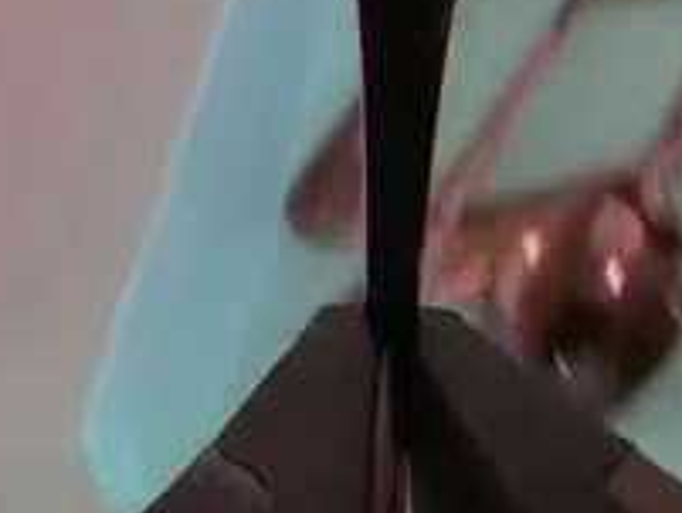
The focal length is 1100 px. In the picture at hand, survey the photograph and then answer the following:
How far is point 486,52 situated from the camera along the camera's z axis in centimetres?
26.0

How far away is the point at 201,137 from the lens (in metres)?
0.26

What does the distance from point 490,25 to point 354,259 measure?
6.7 cm

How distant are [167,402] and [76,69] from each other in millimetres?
84

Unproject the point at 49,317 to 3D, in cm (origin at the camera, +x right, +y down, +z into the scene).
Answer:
(-6.6, 1.3, 24.8)

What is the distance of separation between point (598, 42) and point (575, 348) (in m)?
0.07

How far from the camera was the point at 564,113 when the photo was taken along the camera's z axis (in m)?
0.26

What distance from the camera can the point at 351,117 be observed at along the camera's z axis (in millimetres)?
254

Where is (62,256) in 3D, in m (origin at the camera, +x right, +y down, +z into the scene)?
(-0.064, 0.000, 0.251)

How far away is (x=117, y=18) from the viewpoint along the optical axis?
0.871ft

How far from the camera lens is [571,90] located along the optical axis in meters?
0.26

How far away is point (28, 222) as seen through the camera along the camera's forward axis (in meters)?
0.25

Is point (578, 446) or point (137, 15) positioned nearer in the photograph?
point (578, 446)

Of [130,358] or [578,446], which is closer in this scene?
[578,446]

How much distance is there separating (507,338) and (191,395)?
0.226 feet

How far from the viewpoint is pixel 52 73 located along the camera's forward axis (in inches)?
10.34

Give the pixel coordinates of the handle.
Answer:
(388, 280)
